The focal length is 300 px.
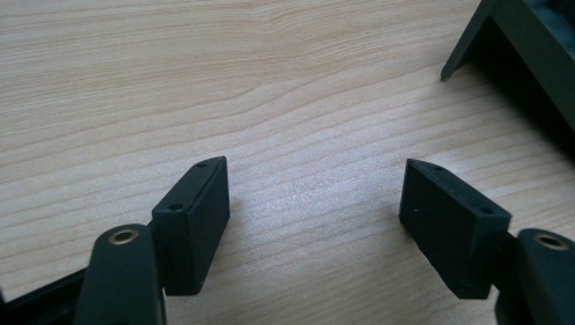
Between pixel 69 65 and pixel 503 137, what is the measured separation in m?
0.208

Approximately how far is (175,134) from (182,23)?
0.244 feet

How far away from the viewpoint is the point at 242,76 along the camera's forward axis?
0.144 meters

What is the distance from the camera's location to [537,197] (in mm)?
114

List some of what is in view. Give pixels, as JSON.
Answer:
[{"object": "rack", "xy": [503, 41]}]

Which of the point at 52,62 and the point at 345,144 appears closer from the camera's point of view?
the point at 345,144

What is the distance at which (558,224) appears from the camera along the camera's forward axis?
109 millimetres

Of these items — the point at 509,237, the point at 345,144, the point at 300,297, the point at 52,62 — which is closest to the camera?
the point at 509,237

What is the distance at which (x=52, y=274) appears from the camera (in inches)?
3.93

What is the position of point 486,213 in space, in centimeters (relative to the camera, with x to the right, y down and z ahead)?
(4.4, 1.1, 6.4)

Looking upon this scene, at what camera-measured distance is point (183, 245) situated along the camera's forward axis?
68mm

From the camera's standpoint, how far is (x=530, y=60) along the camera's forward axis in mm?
109

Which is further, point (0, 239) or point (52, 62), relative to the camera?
point (52, 62)

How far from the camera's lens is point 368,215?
111 millimetres

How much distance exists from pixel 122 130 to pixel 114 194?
0.030 meters

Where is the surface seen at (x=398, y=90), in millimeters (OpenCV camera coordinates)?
(53, -35, 140)

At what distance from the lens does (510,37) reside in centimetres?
11.0

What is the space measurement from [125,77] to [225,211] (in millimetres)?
93
